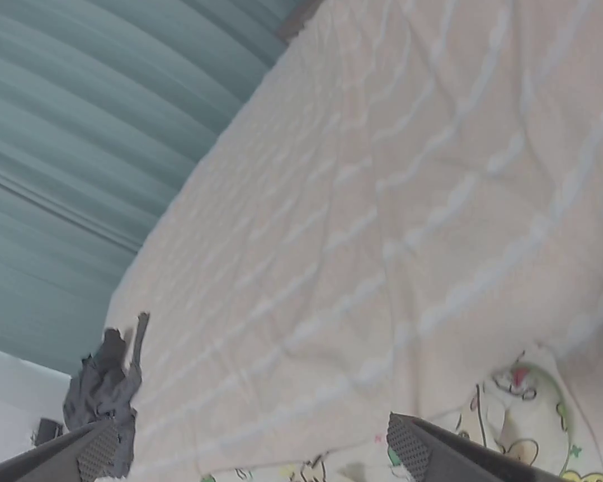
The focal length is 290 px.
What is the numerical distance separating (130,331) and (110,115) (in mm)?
1048

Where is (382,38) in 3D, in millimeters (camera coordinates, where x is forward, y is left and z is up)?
(426, -141, 325)

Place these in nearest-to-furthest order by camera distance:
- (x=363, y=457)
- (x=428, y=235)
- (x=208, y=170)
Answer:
(x=363, y=457) → (x=428, y=235) → (x=208, y=170)

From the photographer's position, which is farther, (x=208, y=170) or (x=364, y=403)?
(x=208, y=170)

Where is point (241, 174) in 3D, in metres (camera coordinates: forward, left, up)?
(0.731, 0.150, 0.173)

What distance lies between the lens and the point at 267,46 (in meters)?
1.313

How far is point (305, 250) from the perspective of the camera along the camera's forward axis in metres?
0.393

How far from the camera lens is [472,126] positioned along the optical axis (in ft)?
0.915

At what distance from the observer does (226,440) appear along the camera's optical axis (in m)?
0.312

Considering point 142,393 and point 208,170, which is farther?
point 208,170

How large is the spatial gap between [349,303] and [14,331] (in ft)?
8.454

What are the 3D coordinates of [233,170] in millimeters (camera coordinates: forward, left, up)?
(789, 184, 199)

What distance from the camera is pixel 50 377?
170.2 cm

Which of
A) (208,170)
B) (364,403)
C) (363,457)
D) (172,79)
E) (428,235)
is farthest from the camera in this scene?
(172,79)

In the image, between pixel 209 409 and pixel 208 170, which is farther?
pixel 208 170

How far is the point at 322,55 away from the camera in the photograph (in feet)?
2.077

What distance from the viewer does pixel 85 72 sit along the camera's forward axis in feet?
3.368

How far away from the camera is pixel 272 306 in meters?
0.387

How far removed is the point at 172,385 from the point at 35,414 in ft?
7.564

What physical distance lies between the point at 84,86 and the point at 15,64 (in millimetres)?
383

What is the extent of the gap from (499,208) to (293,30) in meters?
1.324

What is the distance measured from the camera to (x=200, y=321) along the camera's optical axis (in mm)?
515

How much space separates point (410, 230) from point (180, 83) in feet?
4.490
